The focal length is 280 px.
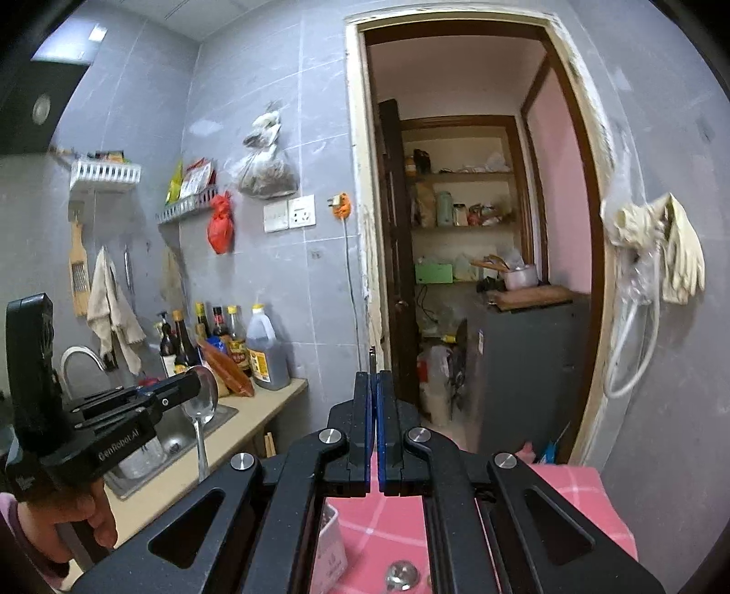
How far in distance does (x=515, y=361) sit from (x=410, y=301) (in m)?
0.73

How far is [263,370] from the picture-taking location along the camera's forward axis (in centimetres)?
77.7

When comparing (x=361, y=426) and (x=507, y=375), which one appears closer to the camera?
(x=361, y=426)

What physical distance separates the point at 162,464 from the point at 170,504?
0.428 feet

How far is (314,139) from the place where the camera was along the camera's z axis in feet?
2.29

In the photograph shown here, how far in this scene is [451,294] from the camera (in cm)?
194.1

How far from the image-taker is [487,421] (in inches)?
43.22

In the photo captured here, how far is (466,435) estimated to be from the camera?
57.20 inches

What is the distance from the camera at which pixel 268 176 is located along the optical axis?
0.67 meters

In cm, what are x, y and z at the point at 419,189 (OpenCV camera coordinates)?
(37.6, -84.3, 185.2)

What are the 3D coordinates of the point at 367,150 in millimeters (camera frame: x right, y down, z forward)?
(3, -429, 683)

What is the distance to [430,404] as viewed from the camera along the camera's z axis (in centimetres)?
168.2

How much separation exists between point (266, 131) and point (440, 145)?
5.179 feet

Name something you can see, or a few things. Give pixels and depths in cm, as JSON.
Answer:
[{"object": "white utensil holder", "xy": [331, 544], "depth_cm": 22.2}, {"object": "spoon", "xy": [201, 405], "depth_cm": 19.2}]

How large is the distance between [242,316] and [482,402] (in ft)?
3.36

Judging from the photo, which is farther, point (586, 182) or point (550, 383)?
point (550, 383)

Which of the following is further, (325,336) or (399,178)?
(399,178)

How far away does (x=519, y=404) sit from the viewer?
1.05 metres
